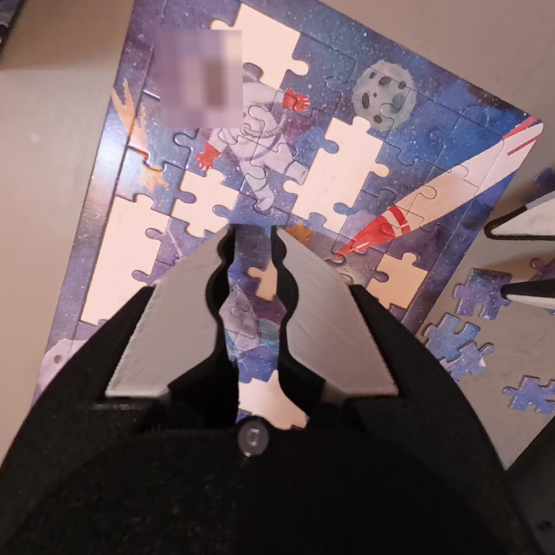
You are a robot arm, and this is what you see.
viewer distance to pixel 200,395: 7.1 centimetres.
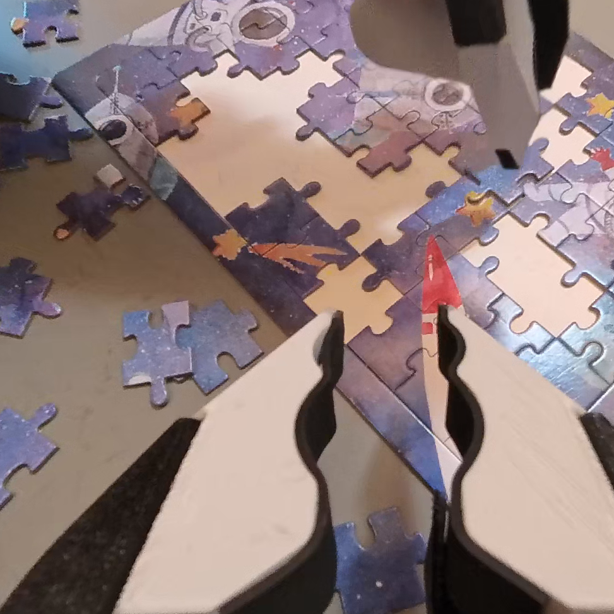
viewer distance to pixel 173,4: 30.5 centimetres.
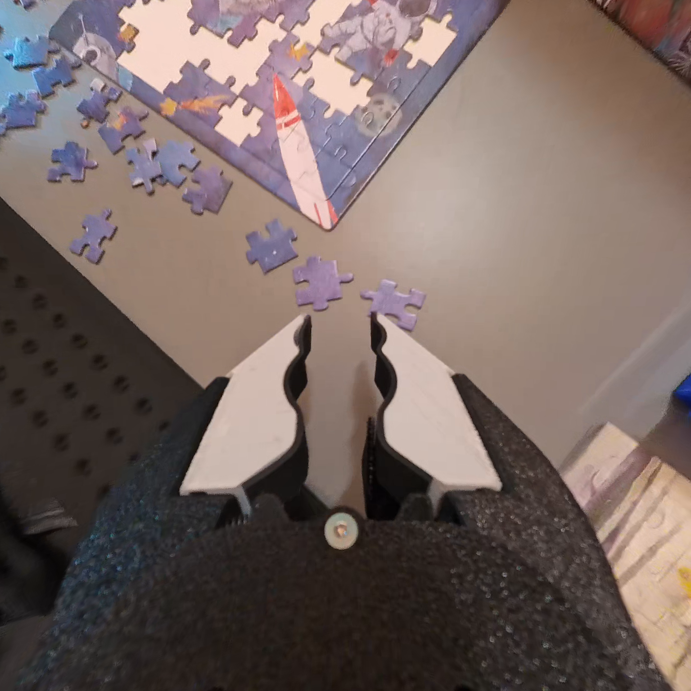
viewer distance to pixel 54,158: 22.8 centimetres.
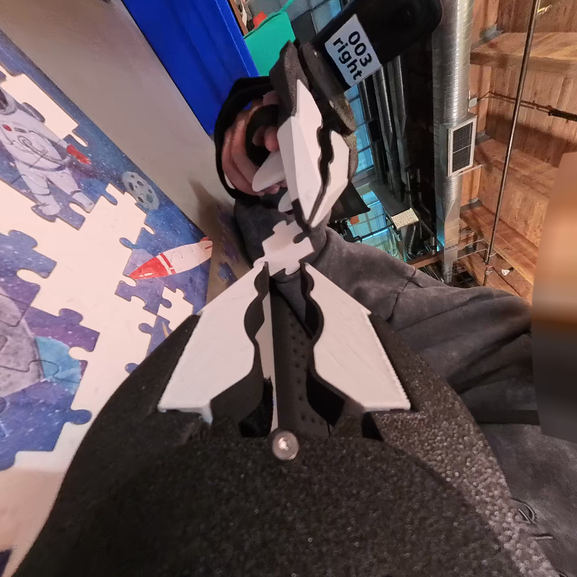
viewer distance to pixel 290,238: 15.3 centimetres.
